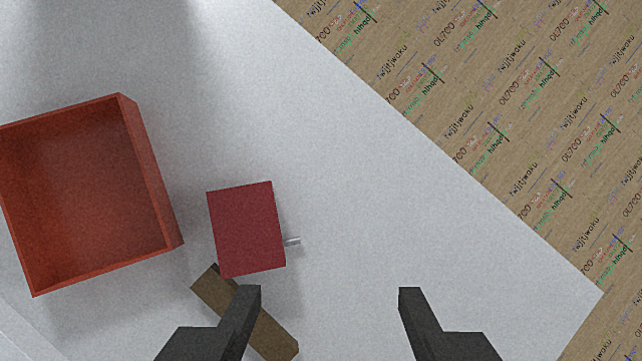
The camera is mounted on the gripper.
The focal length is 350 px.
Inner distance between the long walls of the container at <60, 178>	0.113 metres
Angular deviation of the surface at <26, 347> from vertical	1 deg
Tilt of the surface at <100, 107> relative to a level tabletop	90 deg
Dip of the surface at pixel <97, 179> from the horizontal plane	0 deg
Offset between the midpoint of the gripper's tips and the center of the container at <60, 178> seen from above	0.201 metres
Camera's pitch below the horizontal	83 deg
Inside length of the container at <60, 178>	0.140 metres
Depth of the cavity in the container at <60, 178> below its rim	0.035 metres
